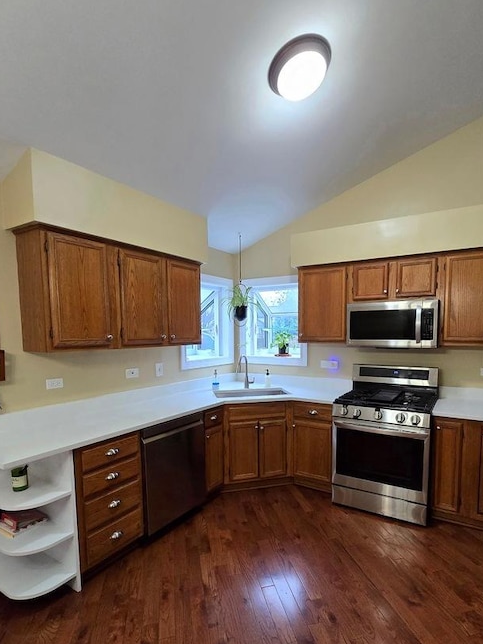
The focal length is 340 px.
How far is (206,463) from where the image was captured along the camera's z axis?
2948mm

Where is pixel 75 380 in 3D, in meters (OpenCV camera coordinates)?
(-1.24, 0.46, 2.66)

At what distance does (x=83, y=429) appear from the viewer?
2.32 meters

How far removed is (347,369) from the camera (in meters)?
3.51

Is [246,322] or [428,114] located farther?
[246,322]

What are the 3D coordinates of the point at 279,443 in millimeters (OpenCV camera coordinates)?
(381, 1210, 3254)

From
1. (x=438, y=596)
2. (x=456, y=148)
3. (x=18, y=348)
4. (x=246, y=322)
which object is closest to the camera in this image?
(x=438, y=596)

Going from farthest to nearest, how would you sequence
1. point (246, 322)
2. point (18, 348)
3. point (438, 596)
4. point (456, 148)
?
point (246, 322)
point (456, 148)
point (18, 348)
point (438, 596)

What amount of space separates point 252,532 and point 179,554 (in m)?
0.57

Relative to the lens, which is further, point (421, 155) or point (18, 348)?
point (421, 155)

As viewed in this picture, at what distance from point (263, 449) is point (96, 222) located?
2354mm

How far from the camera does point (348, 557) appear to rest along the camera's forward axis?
2160mm

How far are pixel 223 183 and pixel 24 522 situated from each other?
2.76m

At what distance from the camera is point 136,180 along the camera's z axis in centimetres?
274

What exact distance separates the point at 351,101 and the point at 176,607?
10.8ft

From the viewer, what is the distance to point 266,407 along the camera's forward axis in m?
3.24

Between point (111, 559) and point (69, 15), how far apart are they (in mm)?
2900

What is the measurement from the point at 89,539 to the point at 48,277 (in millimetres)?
1632

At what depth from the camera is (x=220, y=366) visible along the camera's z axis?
13.6 ft

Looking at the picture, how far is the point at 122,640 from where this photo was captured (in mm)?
1605

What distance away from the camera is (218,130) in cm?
244

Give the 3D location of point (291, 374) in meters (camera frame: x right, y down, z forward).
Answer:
(0.59, 0.63, 3.92)
